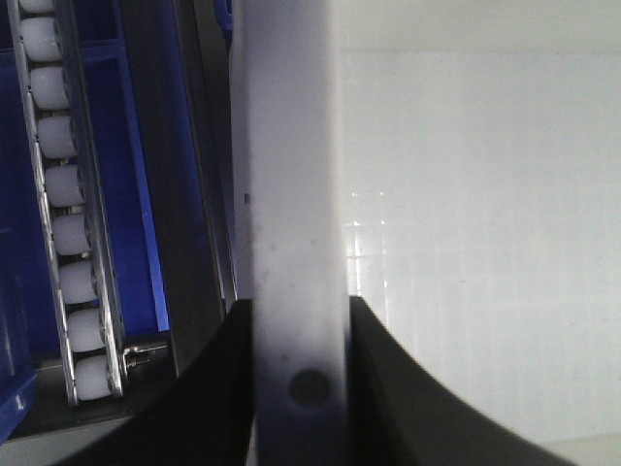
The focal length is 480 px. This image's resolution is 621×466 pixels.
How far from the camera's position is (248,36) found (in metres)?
0.091

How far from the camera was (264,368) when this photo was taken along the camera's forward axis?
0.083 m

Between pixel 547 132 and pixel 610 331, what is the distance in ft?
0.475

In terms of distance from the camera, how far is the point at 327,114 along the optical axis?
0.091m

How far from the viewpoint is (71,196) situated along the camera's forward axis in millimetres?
345

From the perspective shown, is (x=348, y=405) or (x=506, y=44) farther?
(x=506, y=44)

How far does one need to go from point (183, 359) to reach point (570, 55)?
1.027ft

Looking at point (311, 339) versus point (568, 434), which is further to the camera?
point (568, 434)

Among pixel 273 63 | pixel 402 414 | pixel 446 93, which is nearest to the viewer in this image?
pixel 402 414

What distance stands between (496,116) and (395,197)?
88mm

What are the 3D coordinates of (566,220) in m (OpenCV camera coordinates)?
(0.179, 0.006, 0.324)

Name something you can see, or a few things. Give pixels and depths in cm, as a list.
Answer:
- metal rail (52, 247): 34.3 cm

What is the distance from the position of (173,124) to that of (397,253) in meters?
0.181

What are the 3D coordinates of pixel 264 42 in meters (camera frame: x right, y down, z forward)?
(-0.007, -0.032, 0.091)

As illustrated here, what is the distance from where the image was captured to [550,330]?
1.013 ft

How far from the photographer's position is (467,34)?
0.311 metres

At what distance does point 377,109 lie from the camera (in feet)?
0.987

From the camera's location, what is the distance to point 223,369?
84mm
